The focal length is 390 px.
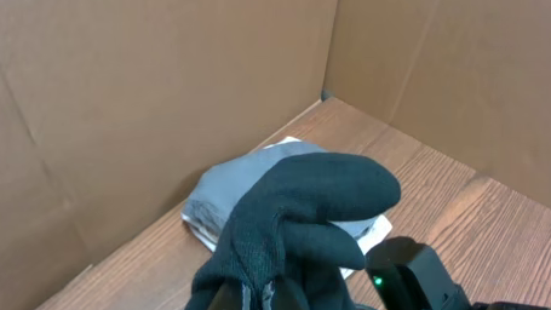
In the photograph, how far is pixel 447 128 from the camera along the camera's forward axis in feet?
2.77

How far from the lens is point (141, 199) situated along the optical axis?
658 mm

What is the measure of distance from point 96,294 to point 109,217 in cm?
11.9

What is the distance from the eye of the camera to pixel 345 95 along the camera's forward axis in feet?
3.20

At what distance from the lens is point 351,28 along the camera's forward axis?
0.86 meters

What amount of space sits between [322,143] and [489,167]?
1.134 ft

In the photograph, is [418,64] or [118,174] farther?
[418,64]

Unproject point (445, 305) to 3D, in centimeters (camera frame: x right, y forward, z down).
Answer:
(15.4, 36.3, 13.7)

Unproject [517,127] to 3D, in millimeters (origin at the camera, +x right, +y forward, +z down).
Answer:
(451, 747, -51)

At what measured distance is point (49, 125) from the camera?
45.2cm

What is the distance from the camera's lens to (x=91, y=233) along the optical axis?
60.1 cm

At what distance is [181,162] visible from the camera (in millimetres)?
694

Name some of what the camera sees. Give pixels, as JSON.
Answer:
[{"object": "black T-shirt", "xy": [313, 204]}]

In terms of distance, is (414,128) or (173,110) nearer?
(173,110)

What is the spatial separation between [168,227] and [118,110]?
0.26 meters

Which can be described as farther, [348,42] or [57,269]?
[348,42]

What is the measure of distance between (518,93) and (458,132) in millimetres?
144

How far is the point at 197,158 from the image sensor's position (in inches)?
28.60
